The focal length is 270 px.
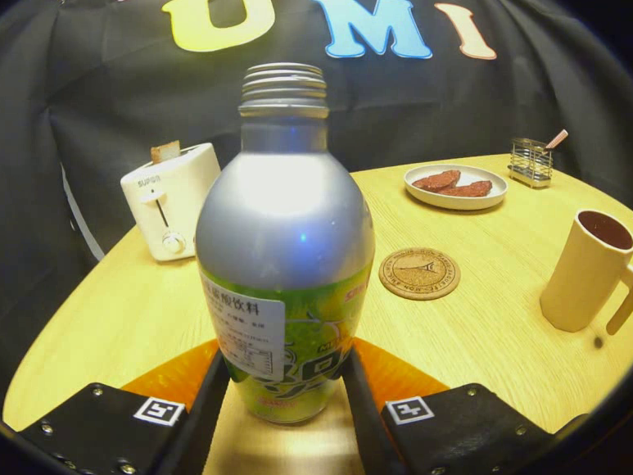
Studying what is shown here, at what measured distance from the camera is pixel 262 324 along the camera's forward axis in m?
0.08

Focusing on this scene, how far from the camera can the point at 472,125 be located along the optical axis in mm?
679

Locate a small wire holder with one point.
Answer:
(531, 161)

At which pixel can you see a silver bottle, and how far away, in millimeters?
[284,249], 70 millimeters

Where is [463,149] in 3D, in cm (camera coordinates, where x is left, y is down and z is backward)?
(-48.0, -31.7, -72.4)

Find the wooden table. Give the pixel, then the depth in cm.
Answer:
(477, 339), 18.3 cm

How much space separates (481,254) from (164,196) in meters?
0.39

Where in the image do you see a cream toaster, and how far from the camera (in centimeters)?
(168, 200), 28.6 centimeters

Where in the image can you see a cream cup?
(590, 272)

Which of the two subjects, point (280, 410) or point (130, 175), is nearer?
point (280, 410)

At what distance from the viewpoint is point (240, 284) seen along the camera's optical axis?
73 millimetres

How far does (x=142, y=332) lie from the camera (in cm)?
22.1

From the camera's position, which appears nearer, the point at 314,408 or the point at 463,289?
the point at 314,408

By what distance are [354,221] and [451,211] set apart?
1.220ft

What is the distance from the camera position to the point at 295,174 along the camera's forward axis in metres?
0.07

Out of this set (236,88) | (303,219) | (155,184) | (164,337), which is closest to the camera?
(303,219)

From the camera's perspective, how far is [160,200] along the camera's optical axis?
0.28m

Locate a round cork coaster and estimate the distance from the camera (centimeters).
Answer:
(419, 273), 26.8 centimeters

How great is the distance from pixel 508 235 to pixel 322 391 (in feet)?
1.11

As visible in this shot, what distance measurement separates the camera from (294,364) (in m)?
0.09

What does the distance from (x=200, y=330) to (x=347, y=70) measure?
0.69 m

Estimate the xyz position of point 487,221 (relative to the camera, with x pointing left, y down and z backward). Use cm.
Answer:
(-25.8, -2.6, -34.4)

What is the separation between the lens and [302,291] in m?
0.07
